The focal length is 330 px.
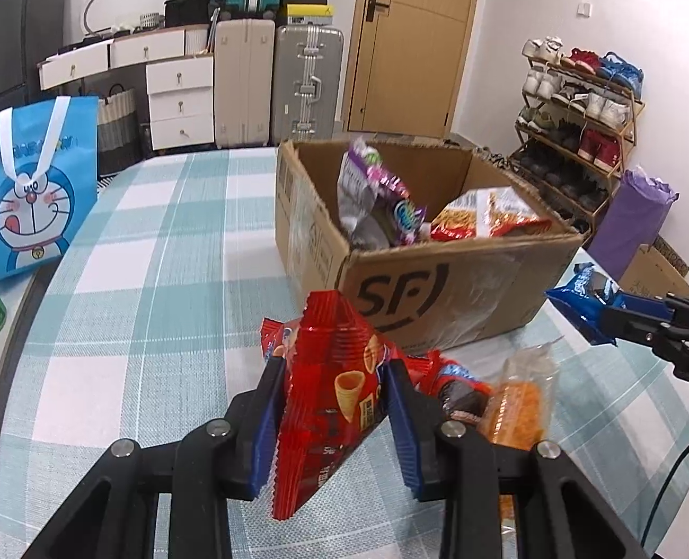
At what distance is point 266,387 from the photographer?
0.300 feet

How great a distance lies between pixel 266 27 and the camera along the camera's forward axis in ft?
3.987

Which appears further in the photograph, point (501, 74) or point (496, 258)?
point (501, 74)

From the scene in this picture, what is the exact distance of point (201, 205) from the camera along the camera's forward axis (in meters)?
0.362

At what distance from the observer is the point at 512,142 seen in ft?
6.194

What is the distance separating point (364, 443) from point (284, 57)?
5.628 feet

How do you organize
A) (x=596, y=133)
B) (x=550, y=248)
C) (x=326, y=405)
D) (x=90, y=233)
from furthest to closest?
(x=596, y=133) → (x=90, y=233) → (x=550, y=248) → (x=326, y=405)

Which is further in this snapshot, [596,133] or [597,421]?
[596,133]

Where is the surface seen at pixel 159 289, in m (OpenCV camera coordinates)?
(-0.160, 0.008, 0.250)

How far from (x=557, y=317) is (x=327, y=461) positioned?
0.301 metres

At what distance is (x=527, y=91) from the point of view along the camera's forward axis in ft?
4.456

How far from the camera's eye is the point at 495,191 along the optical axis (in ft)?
0.741

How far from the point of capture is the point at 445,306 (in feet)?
0.638

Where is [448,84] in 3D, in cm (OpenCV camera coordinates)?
(84.0, -155.4, 217.6)

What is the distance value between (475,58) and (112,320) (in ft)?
9.243

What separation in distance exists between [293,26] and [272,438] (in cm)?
180.4

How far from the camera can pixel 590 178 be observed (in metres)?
1.289

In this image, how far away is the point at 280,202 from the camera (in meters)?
0.265

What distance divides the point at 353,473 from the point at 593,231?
170.6 centimetres

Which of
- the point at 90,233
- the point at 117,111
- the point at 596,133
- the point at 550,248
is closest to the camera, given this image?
the point at 550,248

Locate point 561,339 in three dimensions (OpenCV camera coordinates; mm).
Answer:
(213, 58, 265)

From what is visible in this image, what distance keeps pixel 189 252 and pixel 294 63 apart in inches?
60.18

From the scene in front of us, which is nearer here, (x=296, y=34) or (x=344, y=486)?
(x=344, y=486)
